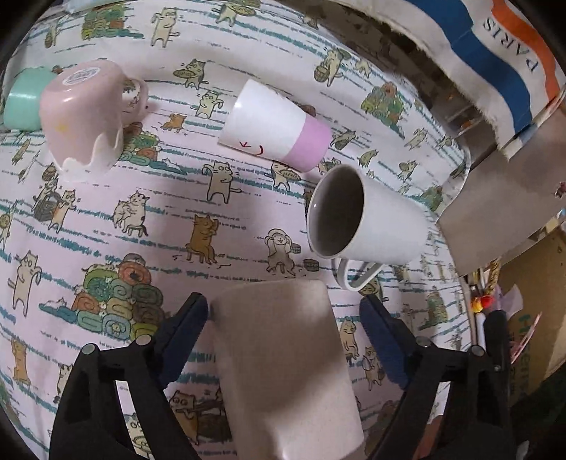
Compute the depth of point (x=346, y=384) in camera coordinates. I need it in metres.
0.090 metres.

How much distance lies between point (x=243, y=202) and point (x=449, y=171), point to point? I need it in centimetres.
45.8 centimetres.

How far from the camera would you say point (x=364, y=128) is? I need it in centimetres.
28.2 centimetres.

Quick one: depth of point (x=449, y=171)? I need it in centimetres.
36.5 centimetres.

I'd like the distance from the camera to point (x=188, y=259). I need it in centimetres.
15.4 centimetres.

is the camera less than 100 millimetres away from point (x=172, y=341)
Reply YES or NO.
YES.

